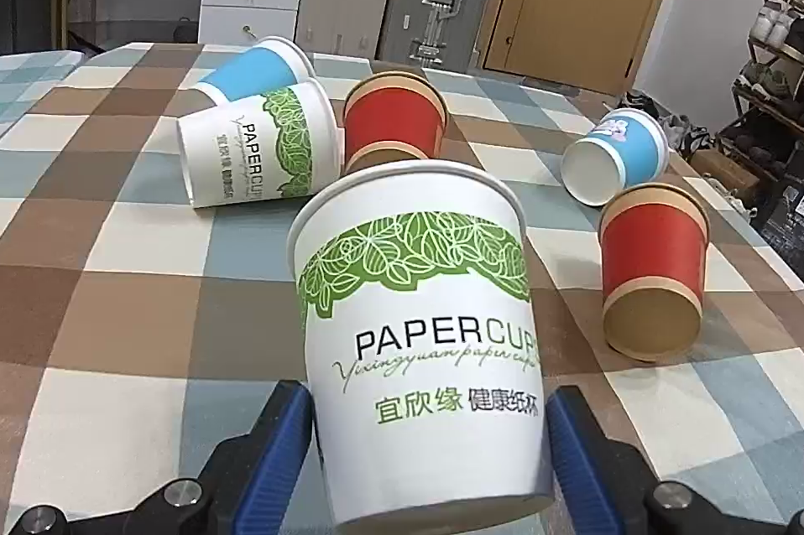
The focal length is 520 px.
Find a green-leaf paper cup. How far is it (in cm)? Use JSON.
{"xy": [420, 337], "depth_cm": 11.5}
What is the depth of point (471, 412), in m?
0.107
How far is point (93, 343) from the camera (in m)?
0.195
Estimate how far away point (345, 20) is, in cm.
168.4
